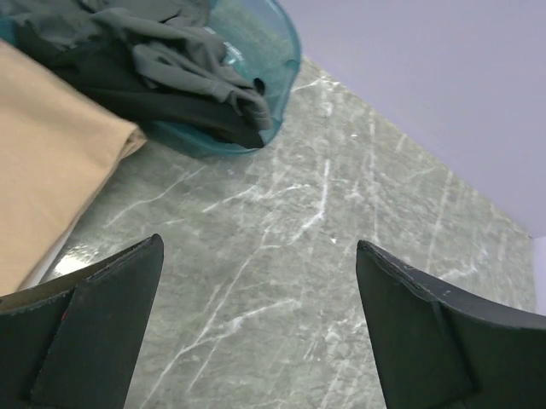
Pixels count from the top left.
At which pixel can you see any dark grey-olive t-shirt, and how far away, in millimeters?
(179, 64), 290 mm
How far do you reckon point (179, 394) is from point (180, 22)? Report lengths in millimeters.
377
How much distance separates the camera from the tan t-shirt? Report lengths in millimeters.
245
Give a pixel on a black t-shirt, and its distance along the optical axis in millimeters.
(171, 106), 265 mm
